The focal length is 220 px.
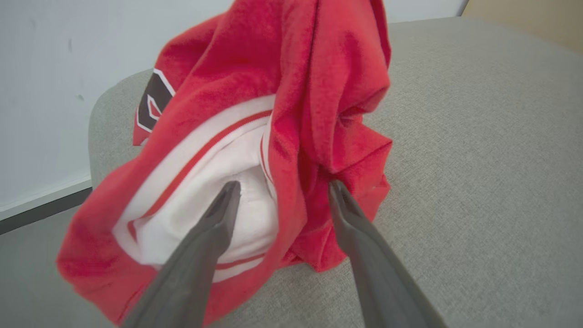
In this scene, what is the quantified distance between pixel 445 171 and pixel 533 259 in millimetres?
72

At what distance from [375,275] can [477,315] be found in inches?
3.60

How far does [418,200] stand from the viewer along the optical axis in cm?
14.6

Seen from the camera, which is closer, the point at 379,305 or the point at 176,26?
the point at 379,305

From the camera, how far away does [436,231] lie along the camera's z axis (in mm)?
132

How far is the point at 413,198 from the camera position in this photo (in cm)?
14.7

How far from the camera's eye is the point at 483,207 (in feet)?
0.464

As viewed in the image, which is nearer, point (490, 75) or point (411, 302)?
point (411, 302)

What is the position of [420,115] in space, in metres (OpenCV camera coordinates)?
(0.119, -0.062, 0.203)

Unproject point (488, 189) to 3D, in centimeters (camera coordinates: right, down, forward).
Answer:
(13.7, 0.5, 14.9)

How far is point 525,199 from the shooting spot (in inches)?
5.74

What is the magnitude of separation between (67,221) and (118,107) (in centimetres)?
43.9

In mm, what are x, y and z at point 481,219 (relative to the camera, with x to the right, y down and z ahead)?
(120, 24, 136)

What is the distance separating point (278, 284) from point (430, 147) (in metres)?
0.156

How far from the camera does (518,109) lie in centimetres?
21.7

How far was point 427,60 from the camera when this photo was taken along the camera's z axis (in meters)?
0.276

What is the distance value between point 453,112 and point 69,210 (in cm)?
73.0

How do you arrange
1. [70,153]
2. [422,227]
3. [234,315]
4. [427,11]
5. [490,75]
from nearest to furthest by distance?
[234,315] < [422,227] < [490,75] < [70,153] < [427,11]

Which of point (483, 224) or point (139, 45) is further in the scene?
point (139, 45)

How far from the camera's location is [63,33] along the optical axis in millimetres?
312

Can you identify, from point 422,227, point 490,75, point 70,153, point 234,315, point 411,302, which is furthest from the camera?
point 70,153

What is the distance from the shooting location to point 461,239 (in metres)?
0.129

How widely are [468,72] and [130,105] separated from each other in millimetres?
386
